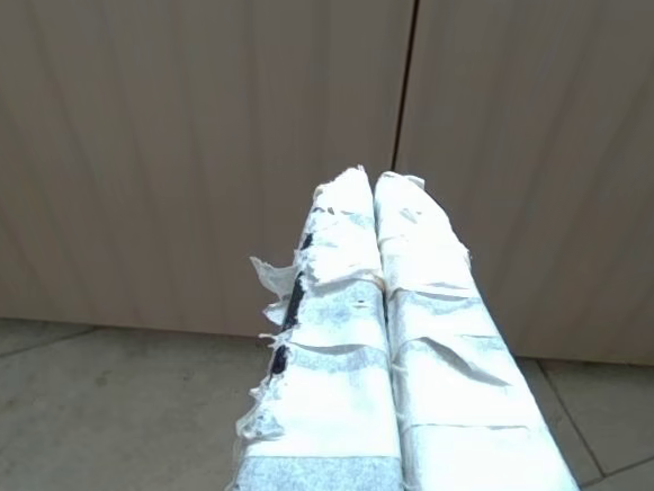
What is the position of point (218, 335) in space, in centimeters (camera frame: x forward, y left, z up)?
(84.6, 12.3, -10.4)

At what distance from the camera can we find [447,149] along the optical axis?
532mm

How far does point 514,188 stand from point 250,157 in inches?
7.90

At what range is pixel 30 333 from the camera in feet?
2.76

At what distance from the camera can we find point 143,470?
747 mm

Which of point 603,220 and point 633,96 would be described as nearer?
point 633,96

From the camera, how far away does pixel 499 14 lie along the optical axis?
433 millimetres

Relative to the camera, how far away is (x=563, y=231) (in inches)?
23.72

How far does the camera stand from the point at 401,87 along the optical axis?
485 millimetres

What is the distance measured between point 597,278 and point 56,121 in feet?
1.53

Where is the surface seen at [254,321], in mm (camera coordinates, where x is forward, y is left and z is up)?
(768, 74, -80)

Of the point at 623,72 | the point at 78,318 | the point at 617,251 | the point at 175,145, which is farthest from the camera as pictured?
the point at 78,318

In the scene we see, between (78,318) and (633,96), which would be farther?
(78,318)

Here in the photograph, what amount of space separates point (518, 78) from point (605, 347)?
1.286 ft

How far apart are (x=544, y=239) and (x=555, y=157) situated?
102mm

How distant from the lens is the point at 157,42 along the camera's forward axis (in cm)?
46.7

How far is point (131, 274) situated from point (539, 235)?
37.4 centimetres

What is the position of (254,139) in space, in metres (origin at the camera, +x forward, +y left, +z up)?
(0.535, 0.051, 0.076)

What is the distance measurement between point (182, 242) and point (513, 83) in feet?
1.05

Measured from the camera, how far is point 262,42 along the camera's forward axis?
0.46 meters

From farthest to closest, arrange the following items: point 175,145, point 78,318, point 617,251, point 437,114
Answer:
point 78,318 → point 617,251 → point 175,145 → point 437,114

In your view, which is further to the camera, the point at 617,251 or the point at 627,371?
the point at 627,371

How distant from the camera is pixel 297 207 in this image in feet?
1.97
